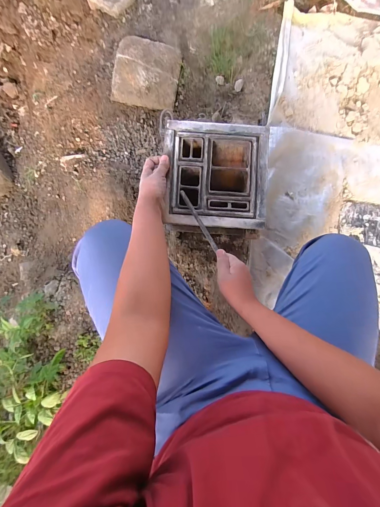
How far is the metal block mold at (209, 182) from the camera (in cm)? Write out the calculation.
Opposite edges: (213, 122), (213, 233)
Actual size ≈ 27.6 cm
Size in pixels = 233 − 122 = 111 px
Focal length ≈ 250 px
Depth = focal length × actual size / size in pixels = 250 × 27.6 / 111 = 62.2 cm
